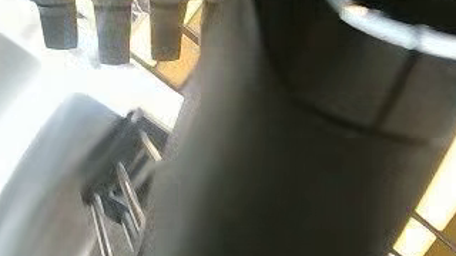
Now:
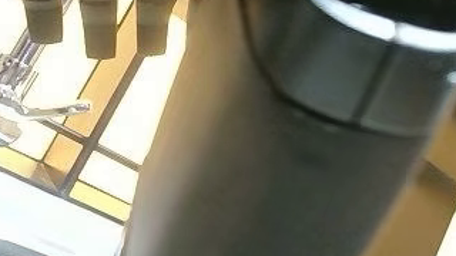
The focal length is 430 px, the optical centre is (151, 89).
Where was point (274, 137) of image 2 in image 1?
on the gripper
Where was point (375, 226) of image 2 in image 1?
on the gripper
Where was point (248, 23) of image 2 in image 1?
on the gripper
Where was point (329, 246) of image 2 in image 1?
on the gripper
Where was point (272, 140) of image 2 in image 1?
on the gripper
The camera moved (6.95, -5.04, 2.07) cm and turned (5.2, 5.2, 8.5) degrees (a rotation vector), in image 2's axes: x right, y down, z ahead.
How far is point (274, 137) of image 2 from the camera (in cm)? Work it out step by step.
Match in image 1: it moves with the camera, so can't triangulate
Estimated depth ≈ 6.4 cm
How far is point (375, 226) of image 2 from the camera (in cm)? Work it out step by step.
Match in image 1: it moves with the camera, so can't triangulate
Estimated depth ≈ 7.2 cm
